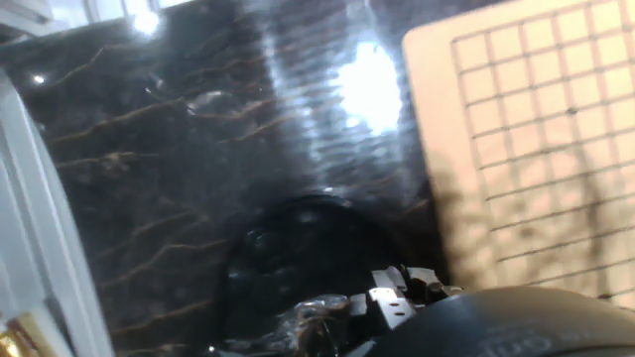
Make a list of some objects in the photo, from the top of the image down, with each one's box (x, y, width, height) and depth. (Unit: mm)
beige grid board: [404, 0, 231, 307], 319 mm
black round plate: [222, 196, 184, 143], 285 mm

